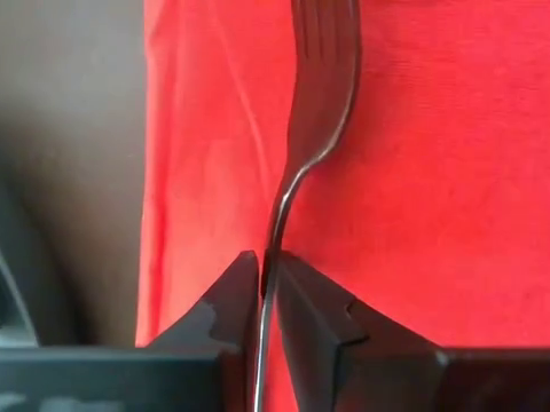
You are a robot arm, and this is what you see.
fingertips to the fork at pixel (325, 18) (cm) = 6.8
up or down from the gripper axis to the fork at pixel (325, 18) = up
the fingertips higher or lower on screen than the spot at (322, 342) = higher
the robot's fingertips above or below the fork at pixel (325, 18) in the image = below
